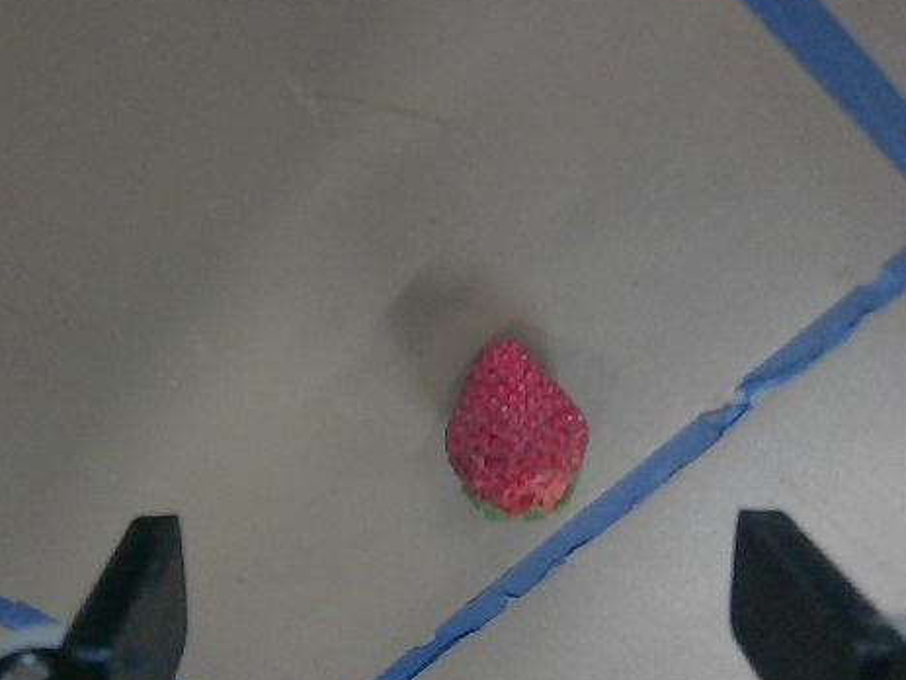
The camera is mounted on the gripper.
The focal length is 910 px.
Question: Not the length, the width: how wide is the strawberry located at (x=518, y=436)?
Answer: ~3.2 cm.

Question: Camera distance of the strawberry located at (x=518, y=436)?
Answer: ~19.4 cm.

